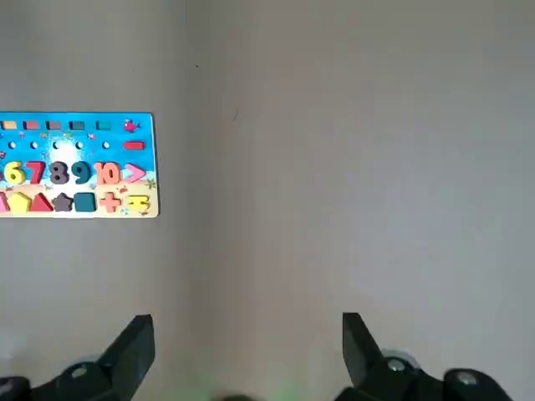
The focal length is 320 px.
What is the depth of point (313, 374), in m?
0.630
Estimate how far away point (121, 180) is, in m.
0.551
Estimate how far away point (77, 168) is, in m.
0.545
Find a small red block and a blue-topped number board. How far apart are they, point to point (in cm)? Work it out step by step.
Small red block: at (39, 205), depth ≈ 55.9 cm
Blue-topped number board: at (71, 164), depth ≈ 54.5 cm
Difference in the image plane ≈ 9.4 cm
Depth difference = 55.9 - 54.5 = 1.4 cm
Straight-line distance = sqrt(difference in the image plane^2 + depth difference^2) = sqrt(9.4^2 + 1.4^2) = 9.5 cm
